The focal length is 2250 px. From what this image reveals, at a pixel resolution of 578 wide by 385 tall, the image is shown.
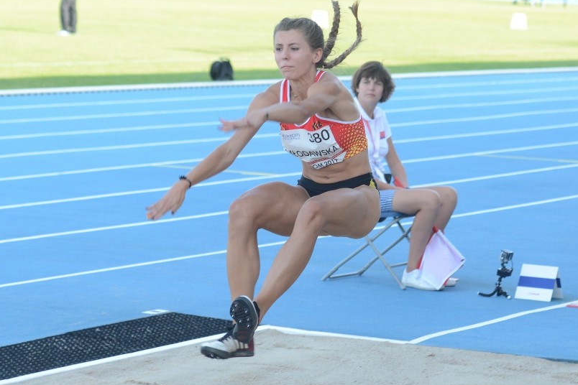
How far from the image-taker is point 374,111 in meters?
15.3

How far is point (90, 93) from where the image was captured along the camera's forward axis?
38.1m

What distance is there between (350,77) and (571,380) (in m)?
35.6

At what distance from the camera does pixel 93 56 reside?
163 ft

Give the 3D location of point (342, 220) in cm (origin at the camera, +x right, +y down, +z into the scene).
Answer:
(24, 13, 1016)

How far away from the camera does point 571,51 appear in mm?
64566

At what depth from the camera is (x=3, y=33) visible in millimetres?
57410

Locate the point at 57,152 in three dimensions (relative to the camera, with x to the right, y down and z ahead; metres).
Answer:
(-2.72, -0.47, 26.34)

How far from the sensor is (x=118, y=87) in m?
39.1

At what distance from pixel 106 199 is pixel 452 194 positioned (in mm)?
6403

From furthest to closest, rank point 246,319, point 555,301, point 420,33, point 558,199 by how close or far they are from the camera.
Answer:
1. point 420,33
2. point 558,199
3. point 555,301
4. point 246,319

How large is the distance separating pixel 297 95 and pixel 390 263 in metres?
5.42

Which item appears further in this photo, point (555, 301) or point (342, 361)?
point (555, 301)

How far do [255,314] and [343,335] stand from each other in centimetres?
237

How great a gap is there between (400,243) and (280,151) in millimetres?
10272

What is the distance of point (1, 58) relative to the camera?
156 ft

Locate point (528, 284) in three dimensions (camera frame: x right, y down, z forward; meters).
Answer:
(1.48, 0.57, 13.87)

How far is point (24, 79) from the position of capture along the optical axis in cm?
4100

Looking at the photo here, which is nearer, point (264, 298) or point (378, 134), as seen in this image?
point (264, 298)

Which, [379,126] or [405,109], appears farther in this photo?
[405,109]

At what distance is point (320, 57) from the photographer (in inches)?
412

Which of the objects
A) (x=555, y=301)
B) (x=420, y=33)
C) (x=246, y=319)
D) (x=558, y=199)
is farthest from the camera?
(x=420, y=33)

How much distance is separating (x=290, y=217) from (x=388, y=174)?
5207 mm
